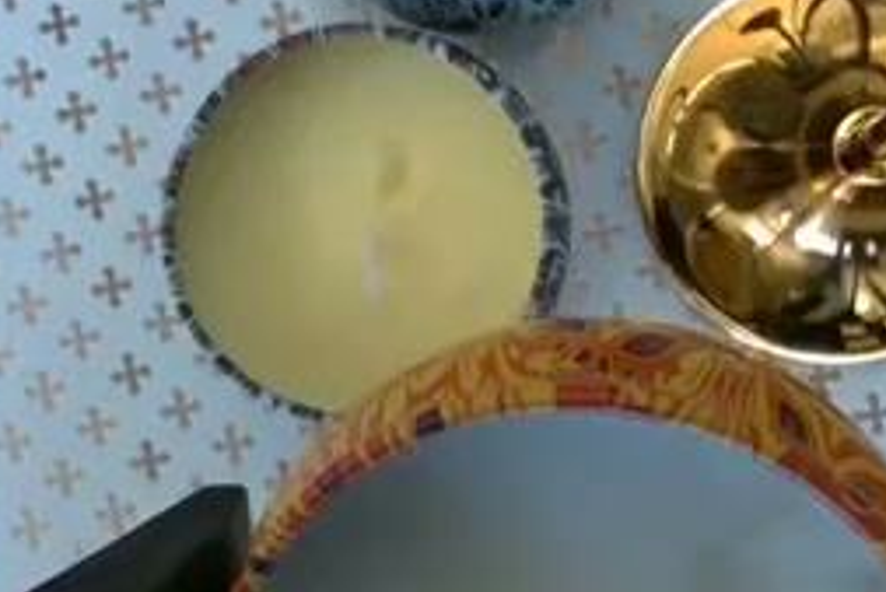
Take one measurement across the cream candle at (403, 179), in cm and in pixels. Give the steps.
Real span ≈ 5.9 cm
Opposite edges: (180, 287), (531, 118)
Span in pixels = √((531 − 180)² + (287 − 118)²) = 390 px
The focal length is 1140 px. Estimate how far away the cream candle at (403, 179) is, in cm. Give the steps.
Depth = focal length × real span ÷ span in pixels = 1140 × 5.9 ÷ 390 = 17.2 cm
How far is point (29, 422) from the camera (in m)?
0.209
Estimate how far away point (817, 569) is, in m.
0.088
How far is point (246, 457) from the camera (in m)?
0.207
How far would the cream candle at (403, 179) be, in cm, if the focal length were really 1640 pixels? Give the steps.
Depth = focal length × real span ÷ span in pixels = 1640 × 5.9 ÷ 390 = 24.8 cm
